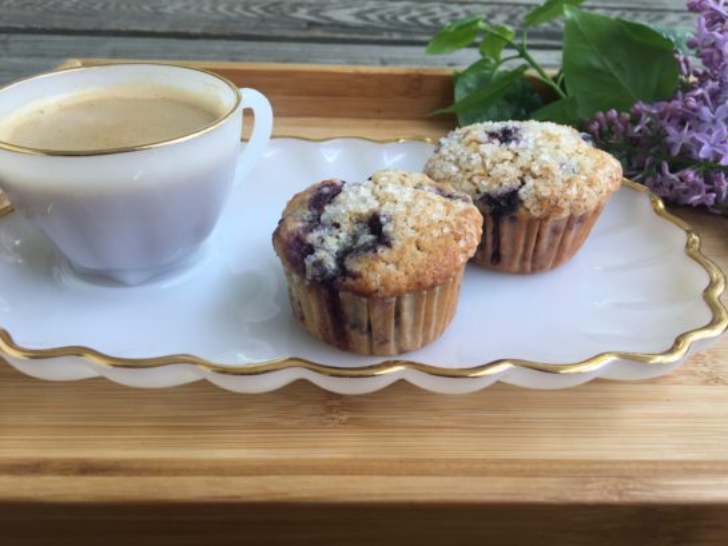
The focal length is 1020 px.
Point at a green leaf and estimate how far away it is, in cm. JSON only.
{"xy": [615, 63], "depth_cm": 48.0}
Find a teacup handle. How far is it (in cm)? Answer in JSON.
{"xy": [257, 128], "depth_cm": 42.0}
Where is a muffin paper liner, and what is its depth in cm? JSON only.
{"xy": [373, 315], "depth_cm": 34.8}
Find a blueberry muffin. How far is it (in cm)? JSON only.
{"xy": [377, 259], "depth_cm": 34.8}
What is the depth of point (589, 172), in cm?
40.1
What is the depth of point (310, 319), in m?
0.36
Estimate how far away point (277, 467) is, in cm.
32.5
